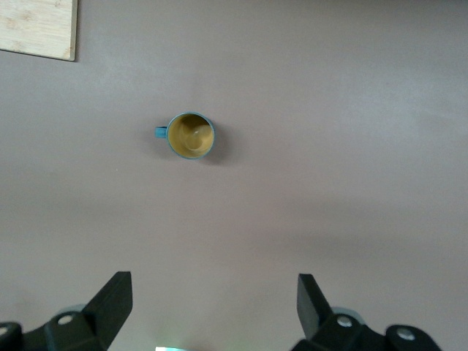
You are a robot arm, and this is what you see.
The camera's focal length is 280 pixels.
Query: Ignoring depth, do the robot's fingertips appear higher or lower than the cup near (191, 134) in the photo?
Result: lower
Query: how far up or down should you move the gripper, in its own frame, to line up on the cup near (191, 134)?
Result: up by 9.6 cm
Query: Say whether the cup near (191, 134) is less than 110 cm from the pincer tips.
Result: yes
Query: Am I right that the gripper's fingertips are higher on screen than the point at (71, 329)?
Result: yes
